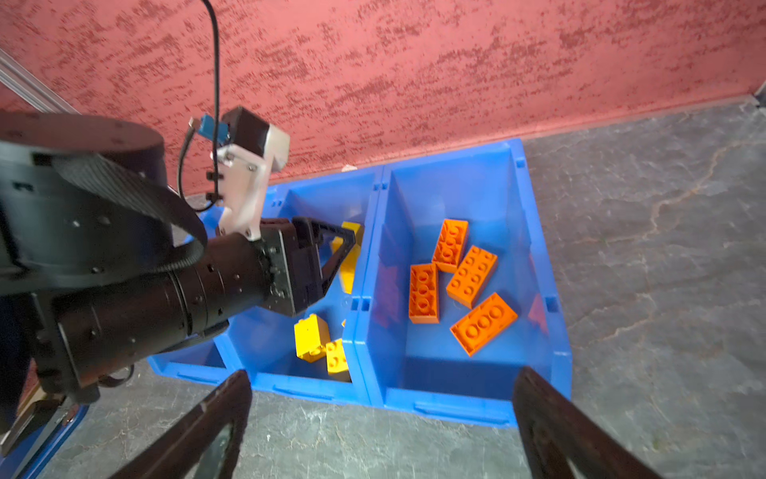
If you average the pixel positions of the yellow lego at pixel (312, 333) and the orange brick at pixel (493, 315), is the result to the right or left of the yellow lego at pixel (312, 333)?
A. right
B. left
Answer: A.
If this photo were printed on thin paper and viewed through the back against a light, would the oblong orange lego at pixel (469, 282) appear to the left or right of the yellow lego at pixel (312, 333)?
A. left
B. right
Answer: A.
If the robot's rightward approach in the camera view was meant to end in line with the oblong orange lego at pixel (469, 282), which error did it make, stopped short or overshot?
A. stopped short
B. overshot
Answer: A.
